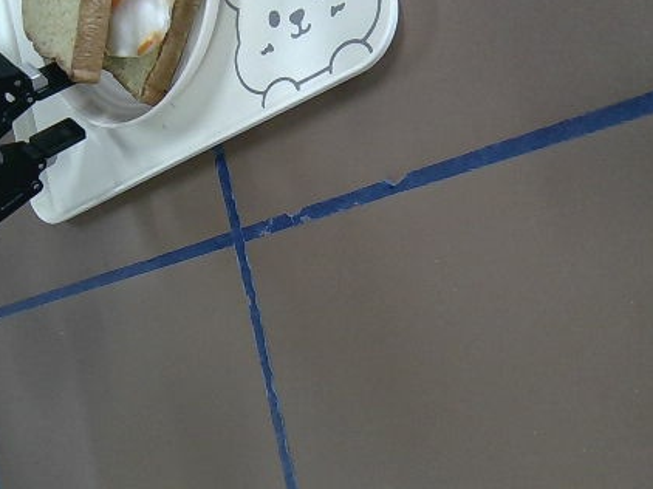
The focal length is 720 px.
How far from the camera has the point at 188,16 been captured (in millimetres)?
485

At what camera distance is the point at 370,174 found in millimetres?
422

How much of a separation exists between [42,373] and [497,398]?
440 millimetres

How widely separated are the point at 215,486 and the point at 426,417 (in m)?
0.19

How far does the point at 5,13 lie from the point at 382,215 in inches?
16.80

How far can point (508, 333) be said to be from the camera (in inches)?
14.90

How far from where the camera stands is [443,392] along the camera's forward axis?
40.3 cm

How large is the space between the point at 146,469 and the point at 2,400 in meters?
0.21

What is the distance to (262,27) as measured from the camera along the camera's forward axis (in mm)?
460

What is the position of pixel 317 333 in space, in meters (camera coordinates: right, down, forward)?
(-0.005, 0.057, 0.454)

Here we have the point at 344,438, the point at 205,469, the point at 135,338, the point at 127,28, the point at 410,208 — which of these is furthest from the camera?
the point at 135,338

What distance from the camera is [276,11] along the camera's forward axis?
0.45 m

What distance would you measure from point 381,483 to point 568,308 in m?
0.16

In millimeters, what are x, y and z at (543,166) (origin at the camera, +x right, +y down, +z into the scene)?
(109, -39, 361)

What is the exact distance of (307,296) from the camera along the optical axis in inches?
17.99

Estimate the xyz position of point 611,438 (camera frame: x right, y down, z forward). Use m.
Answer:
(0.139, 0.095, 0.350)

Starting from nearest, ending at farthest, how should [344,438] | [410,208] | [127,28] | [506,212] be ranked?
[506,212] → [410,208] → [344,438] → [127,28]

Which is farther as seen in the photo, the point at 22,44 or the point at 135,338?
the point at 22,44

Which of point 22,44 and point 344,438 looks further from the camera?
point 22,44

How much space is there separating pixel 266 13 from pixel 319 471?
11.63 inches

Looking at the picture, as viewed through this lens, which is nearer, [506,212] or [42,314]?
[506,212]

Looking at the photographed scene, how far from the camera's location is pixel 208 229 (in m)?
0.51

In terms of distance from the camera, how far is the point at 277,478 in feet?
1.58
